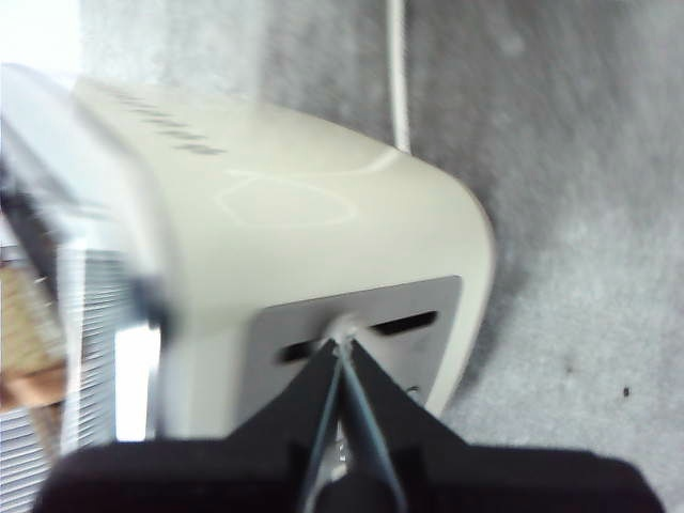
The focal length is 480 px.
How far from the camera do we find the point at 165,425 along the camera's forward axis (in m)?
0.14

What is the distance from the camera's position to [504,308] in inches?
9.69

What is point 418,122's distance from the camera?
0.28 meters

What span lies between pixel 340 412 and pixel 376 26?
0.25m

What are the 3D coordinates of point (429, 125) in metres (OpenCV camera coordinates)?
(0.044, -0.073, 0.271)

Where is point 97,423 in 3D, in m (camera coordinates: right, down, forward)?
(-0.080, 0.053, 0.153)

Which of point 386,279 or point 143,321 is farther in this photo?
point 386,279

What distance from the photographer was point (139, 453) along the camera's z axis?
0.06m

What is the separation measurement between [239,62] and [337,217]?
0.30 metres

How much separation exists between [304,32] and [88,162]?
0.25 meters

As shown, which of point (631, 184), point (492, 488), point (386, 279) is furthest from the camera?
point (631, 184)

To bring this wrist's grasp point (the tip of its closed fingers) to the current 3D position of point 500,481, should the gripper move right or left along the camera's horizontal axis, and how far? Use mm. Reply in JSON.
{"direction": "right", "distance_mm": 17}

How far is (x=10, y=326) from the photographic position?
0.21m

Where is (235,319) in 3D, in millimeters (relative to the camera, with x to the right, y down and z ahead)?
(-32, 18, 136)

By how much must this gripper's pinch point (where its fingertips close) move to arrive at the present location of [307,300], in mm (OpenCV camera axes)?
(-13, -12, 16)

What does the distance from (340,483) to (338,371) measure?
29 mm

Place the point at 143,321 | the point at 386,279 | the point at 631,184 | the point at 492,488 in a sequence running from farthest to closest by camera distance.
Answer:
the point at 631,184
the point at 386,279
the point at 143,321
the point at 492,488

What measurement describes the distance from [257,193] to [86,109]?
0.243 feet

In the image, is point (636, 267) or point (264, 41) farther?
point (264, 41)

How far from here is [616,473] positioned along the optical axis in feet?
0.18

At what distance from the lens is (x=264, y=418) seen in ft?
0.28

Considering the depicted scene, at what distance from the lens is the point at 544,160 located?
0.741ft

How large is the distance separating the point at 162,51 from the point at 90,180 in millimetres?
442

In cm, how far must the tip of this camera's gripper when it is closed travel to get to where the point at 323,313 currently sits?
2.4

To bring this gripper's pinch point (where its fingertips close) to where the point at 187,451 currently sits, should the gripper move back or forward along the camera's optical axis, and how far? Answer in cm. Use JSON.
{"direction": "back", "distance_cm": 7.7}

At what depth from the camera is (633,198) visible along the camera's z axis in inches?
7.88

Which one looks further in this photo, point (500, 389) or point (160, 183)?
point (500, 389)
